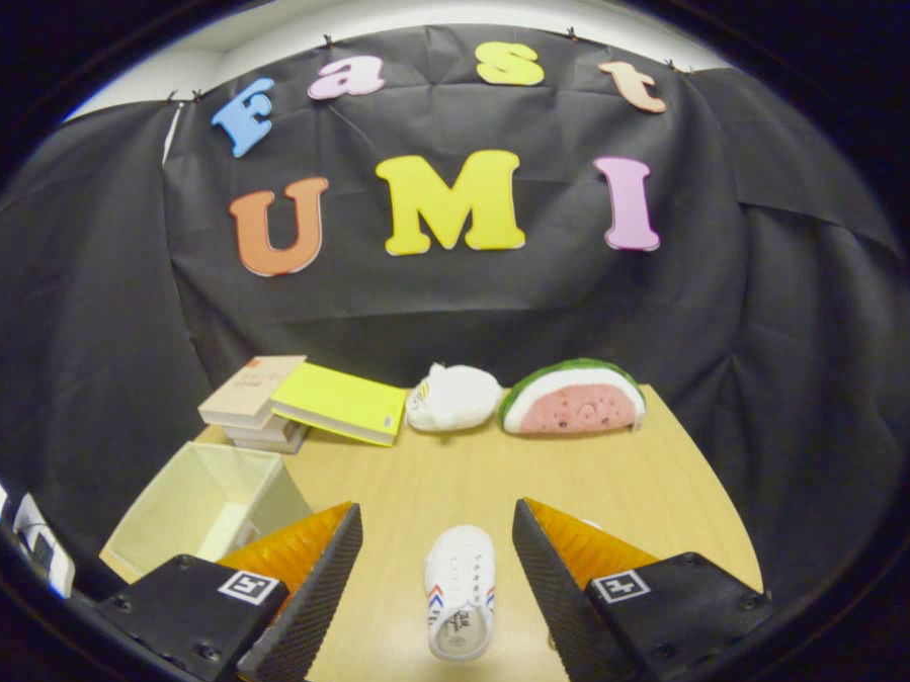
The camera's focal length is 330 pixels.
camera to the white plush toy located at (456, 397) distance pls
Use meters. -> 0.612
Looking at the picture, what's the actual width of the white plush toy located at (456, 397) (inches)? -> 7.1
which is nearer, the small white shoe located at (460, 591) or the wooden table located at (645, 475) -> small white shoe
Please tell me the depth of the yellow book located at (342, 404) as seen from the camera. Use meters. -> 0.639
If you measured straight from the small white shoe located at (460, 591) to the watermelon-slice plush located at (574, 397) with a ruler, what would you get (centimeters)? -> 43.3
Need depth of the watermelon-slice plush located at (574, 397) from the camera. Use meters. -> 0.569
